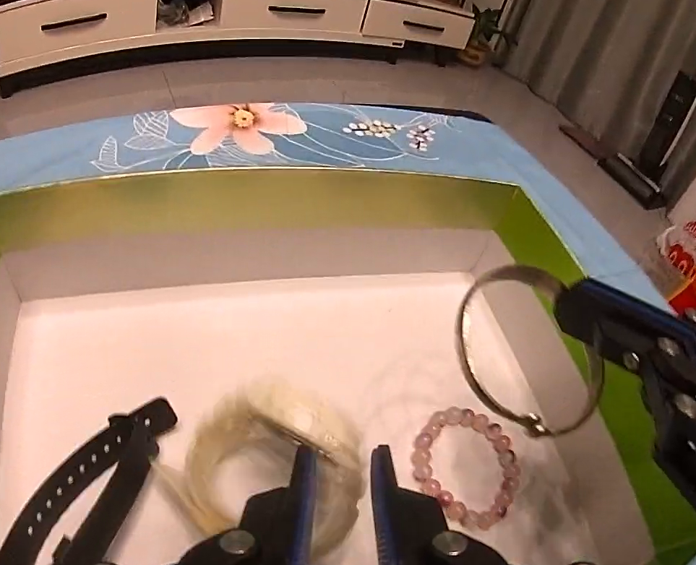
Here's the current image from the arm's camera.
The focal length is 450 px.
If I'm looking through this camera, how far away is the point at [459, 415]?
Roughly 20.4 centimeters.

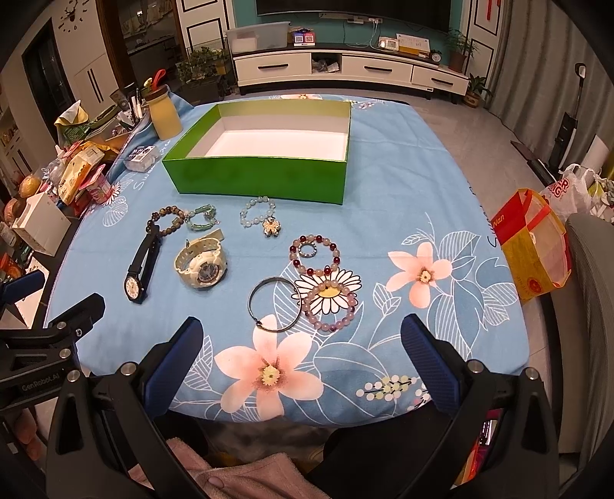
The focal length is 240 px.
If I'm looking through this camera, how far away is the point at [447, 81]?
Roughly 138.4 centimeters.

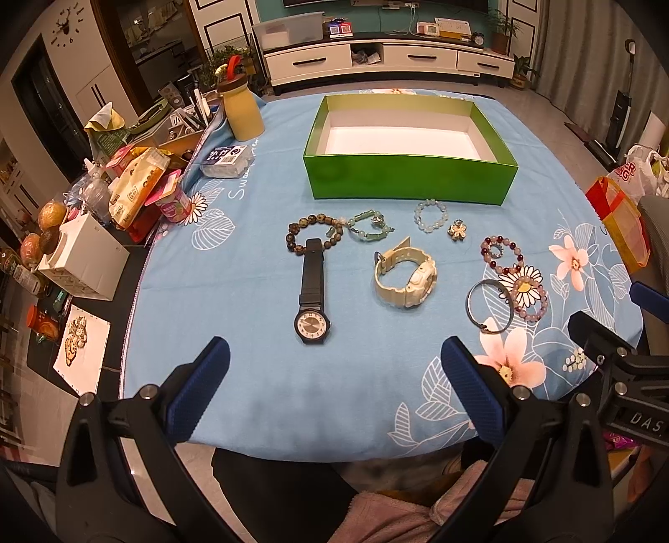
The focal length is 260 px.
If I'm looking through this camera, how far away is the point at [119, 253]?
Roughly 32.4 centimeters.

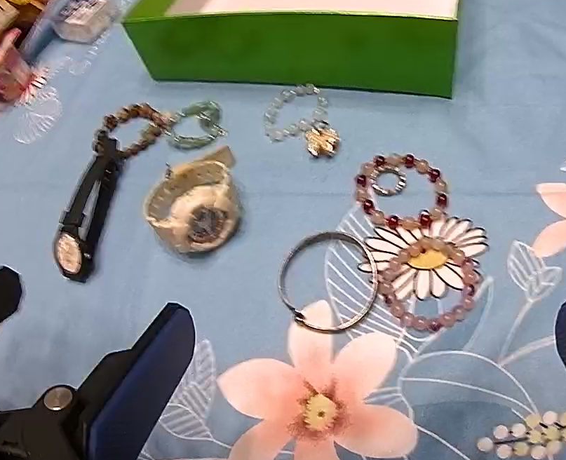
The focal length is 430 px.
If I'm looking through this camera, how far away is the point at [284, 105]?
Roughly 32.6 centimeters.

